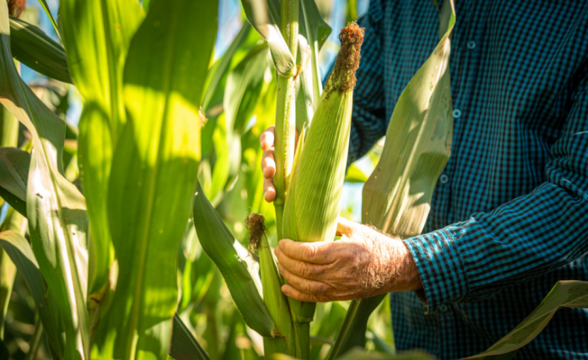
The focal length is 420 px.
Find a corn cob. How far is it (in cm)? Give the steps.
Location: (324, 152)
Endpoints: (303, 240), (355, 23)
Size in the image = sqrt((355 - 303)^2 + (240 - 23)^2) = 223 px
True size ≈ 24.2 cm
Depth = focal length * true size / size in the image = 420 * 24.2 / 223 = 45.6 cm
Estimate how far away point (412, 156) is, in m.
0.568
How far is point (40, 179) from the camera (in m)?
0.427
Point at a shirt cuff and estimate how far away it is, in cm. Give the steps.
Location: (439, 267)
Endpoints: (432, 232), (444, 301)
Size in the image = sqrt((444 - 432)^2 + (301 - 232)^2) = 70 px
True size ≈ 9.7 cm
Depth = focal length * true size / size in the image = 420 * 9.7 / 70 = 58.2 cm
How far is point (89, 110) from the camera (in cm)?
32.2
